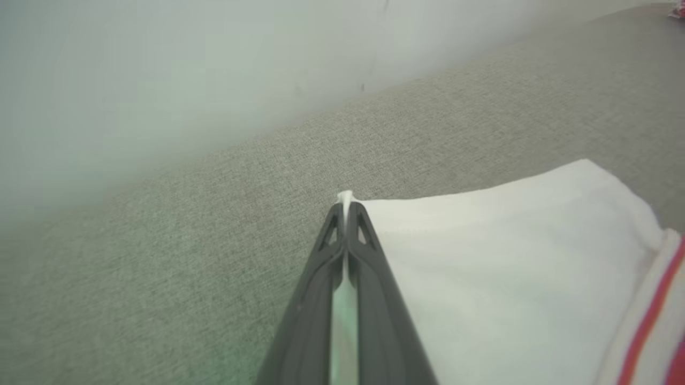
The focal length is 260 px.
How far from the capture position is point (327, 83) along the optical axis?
331mm

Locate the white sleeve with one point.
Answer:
(481,256)

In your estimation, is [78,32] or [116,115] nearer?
[78,32]

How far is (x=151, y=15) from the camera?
0.672 feet

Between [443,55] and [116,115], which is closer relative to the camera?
[116,115]

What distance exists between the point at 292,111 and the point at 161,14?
0.523 feet

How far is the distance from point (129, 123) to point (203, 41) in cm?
11.2

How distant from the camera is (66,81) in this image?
20.6cm

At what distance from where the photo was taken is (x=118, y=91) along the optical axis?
0.23m

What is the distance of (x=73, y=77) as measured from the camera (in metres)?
0.21

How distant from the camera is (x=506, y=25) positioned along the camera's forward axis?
0.40 m

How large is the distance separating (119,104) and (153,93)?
32 mm

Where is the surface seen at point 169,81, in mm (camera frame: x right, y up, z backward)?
(-169, 120, -246)

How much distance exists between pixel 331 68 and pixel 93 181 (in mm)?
298

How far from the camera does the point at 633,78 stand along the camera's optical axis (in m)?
0.23

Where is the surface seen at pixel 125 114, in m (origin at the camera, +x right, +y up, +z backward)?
(-0.215, 0.088, -0.247)

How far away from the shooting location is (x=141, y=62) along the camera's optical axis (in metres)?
0.22

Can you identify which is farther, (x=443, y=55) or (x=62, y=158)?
(x=443, y=55)
